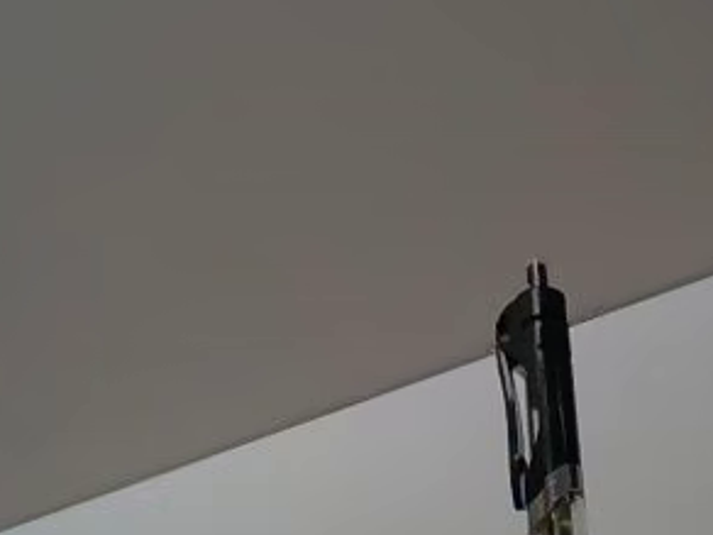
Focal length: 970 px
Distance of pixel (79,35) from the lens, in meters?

0.435 m

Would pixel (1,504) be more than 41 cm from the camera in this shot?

yes

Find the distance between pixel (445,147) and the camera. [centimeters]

45.6 cm

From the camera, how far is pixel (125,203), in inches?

18.5 in

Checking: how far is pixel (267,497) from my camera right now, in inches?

18.8 in

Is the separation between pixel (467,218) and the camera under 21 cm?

no

